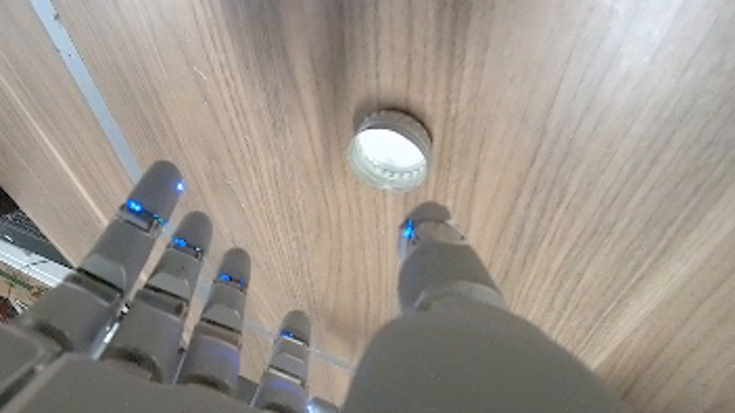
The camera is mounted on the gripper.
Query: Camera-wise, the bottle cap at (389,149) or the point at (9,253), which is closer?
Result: bottle cap at (389,149)
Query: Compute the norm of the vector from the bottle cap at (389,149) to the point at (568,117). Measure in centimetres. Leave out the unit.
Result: 7.3
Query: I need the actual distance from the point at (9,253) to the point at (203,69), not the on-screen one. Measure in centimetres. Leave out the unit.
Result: 190.7
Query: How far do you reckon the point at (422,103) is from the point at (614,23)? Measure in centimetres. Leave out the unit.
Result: 7.3
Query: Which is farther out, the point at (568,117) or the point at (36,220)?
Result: point at (36,220)
